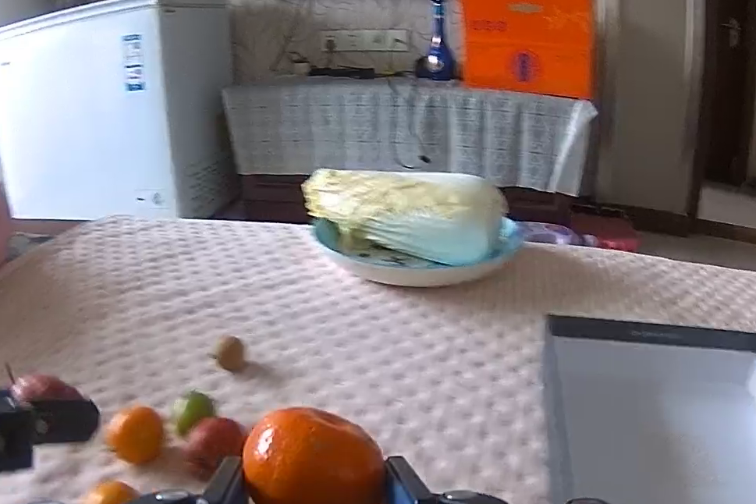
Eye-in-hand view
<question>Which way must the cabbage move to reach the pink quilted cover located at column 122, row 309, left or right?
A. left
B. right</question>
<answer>A</answer>
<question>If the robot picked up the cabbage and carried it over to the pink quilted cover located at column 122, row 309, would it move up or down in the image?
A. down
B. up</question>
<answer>A</answer>
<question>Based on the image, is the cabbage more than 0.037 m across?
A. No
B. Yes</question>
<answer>B</answer>
